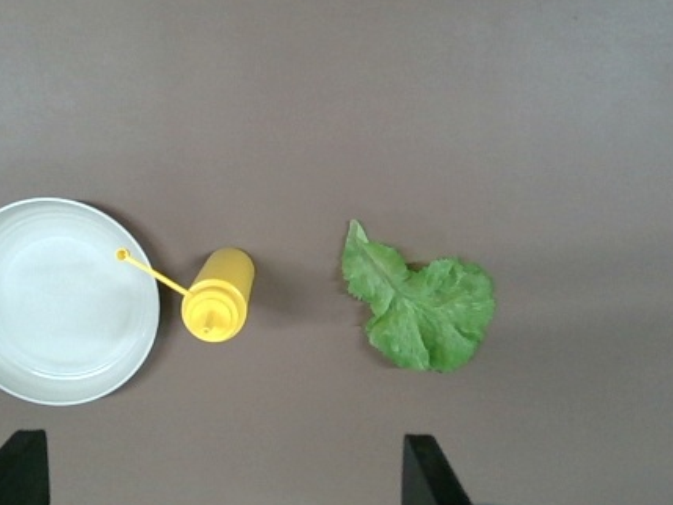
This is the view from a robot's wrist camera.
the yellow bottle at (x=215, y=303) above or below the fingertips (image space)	above
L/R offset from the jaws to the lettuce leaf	165 mm to the right
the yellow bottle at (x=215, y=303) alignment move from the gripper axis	26 mm to the left, 24 mm down
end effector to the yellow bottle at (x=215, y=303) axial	265 mm
